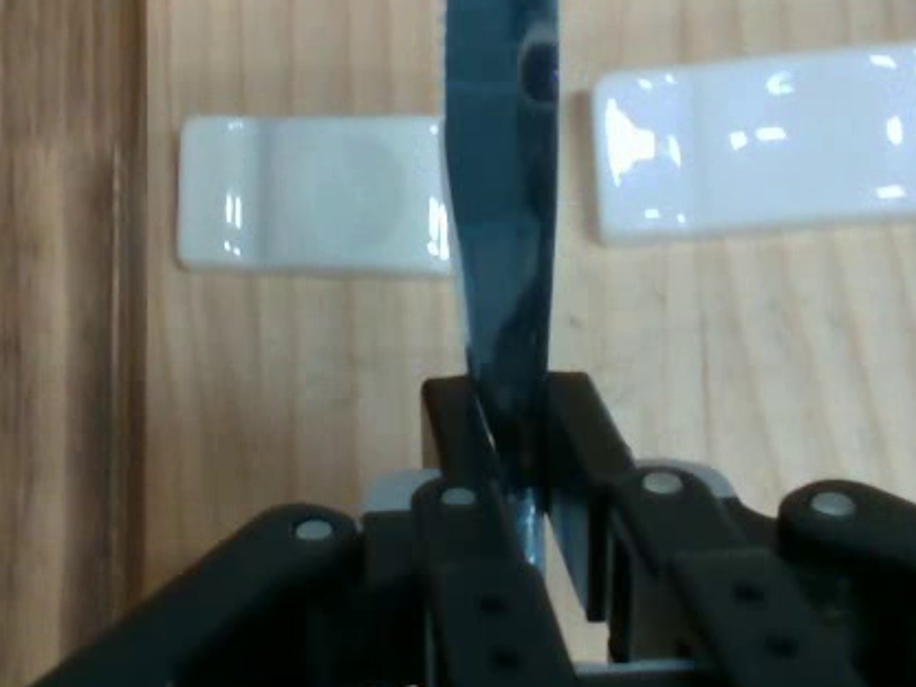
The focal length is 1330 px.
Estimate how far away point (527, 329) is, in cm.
18.4
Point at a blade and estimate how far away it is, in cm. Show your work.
Position in the image: (505, 12)
Opposite edges: (445, 127), (555, 127)
Span in pixels = 555 − 445 = 110 px
True span ≈ 1.4 cm
Depth = focal length × true span ÷ span in pixels = 1330 × 1.4 ÷ 110 = 16.9 cm
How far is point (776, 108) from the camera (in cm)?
34.5
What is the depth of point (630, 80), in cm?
35.3
